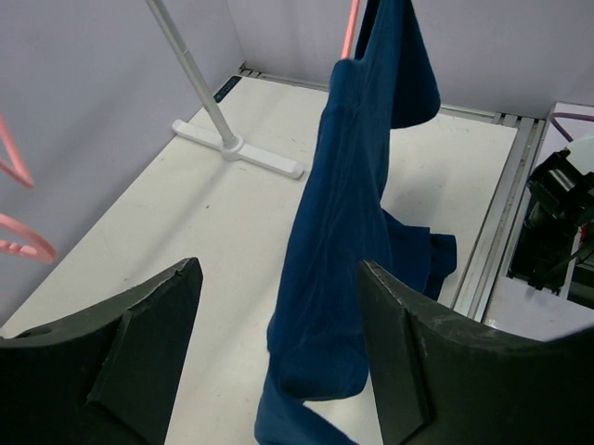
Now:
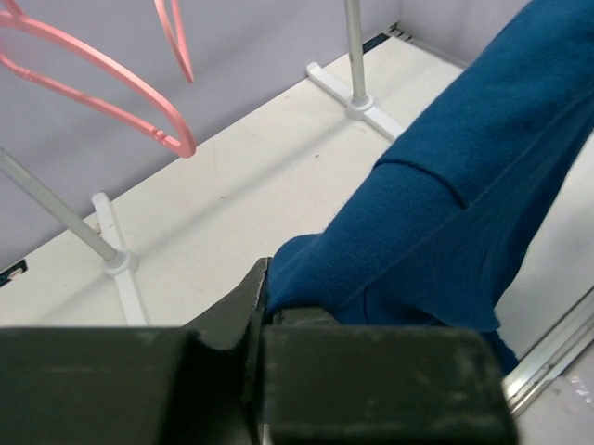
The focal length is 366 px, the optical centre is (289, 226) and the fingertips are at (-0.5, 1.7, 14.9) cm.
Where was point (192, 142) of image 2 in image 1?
[48, 246]
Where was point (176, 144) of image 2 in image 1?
[33, 252]
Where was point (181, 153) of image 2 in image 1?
[42, 259]
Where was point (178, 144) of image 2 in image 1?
[35, 251]
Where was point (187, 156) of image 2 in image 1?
[49, 259]
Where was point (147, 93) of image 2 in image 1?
out of view
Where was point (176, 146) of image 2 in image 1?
[34, 255]
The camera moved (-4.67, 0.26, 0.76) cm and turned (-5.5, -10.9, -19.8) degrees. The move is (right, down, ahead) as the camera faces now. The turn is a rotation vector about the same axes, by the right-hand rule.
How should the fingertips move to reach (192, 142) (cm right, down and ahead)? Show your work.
In image 1: (48, 246)
Lens distortion: small
Without the rotation = (48, 246) rotated by (5.5, 10.9, 19.8) degrees = (147, 147)
Shift in x = 147 - 192 = -45 px
Pixels from centre = 147 - 289 = -142 px
Depth = (focal length * move right - pixels from centre * move ahead) / shift = (366 * (-4.67) - (-142) * 0.76) / (-45) = (-1709.22 - (-107.92)) / (-45) = -1601.3 / (-45) = 35.6 cm
Right of the camera = (x - centre x) * depth / focal length = (192 - 289) * 35.6 / 366 = -9.4 cm
Down from the camera = (y - centre y) * depth / focal length = (142 - 226) * 35.6 / 366 = -8.2 cm
Offset = (right, down, depth) - fingertips = (-9.4, -8.2, 35.6) - (-0.5, 1.7, 14.9) = (-8.9, -9.9, 20.7) cm
Would closing now pinch that exact spot? no
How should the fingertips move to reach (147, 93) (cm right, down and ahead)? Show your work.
In image 1: out of view, so can't triangulate
Depth ≈ 32.0 cm
Right of the camera ≈ -12.6 cm
Down from the camera ≈ -11.8 cm
Offset = (right, down, depth) - fingertips = (-12.6, -11.8, 32.0) - (-0.5, 1.7, 14.9) = (-12.1, -13.5, 17.1) cm
Would closing now pinch that exact spot? no
